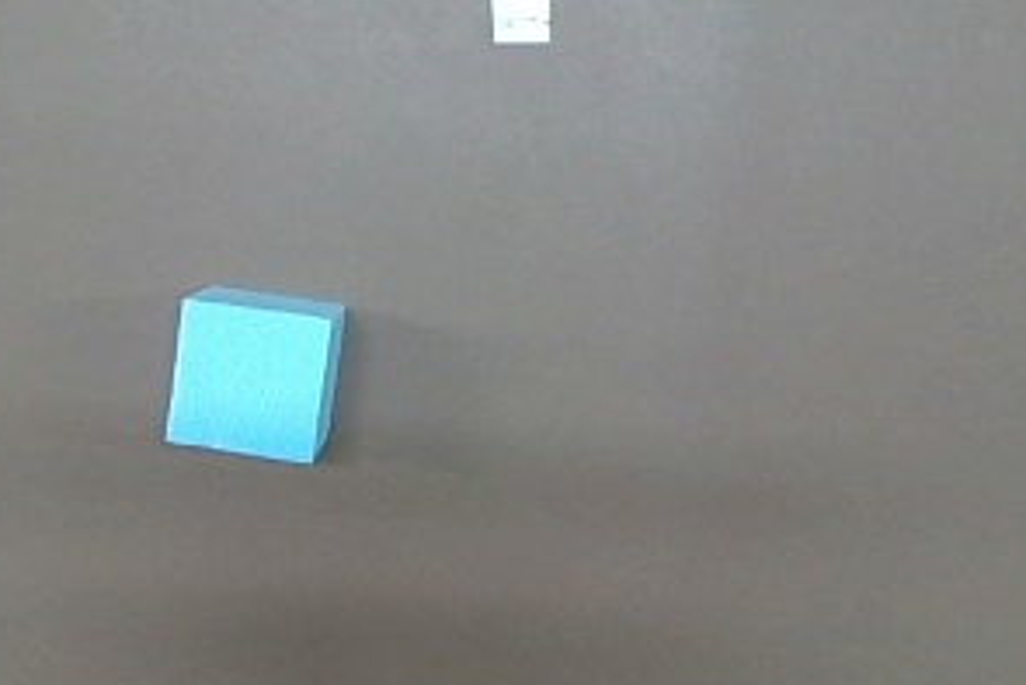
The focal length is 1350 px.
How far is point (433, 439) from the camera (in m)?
0.598
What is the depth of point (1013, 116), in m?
0.568
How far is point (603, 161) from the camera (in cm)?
57.9
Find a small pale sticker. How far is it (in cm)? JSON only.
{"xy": [519, 8], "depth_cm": 57.3}
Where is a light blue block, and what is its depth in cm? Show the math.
Position in the image: (255, 373)
Endpoints: (172, 366), (337, 386)
Size in the image = √((337 − 172)² + (386 − 366)²) = 166 px
True size ≈ 6.6 cm
Depth = focal length × true size / size in the image = 1350 × 6.6 / 166 = 53.7 cm
